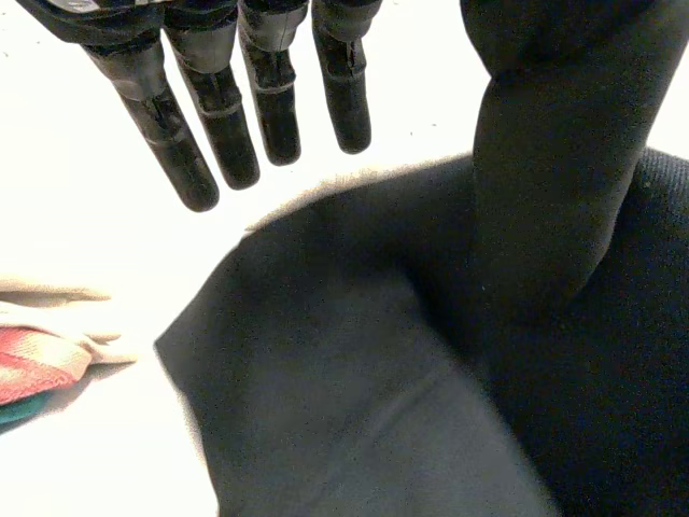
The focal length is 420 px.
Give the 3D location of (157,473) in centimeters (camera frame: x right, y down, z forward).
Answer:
(-10.1, 11.3, 22.4)

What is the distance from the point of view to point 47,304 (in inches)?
10.04

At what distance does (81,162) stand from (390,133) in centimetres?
41.1

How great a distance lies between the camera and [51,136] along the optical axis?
0.50 metres

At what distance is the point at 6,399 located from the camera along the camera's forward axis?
8.50 inches

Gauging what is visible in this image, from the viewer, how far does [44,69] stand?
47.1 cm

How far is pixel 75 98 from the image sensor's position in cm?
49.1

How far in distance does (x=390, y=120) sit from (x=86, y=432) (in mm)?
529

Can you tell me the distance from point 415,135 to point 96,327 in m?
0.51

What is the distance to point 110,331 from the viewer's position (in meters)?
0.28

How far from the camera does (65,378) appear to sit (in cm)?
23.3

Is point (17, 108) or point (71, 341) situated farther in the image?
point (17, 108)

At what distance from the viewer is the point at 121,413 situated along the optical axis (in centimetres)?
25.3

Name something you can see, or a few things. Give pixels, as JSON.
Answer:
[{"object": "dark cloth", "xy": [355, 399]}]

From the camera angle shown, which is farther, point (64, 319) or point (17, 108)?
point (17, 108)

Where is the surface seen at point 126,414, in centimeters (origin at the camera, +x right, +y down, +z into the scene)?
(-13.2, 9.2, 25.3)

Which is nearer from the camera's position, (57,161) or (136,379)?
(136,379)

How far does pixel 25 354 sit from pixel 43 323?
1.8 centimetres
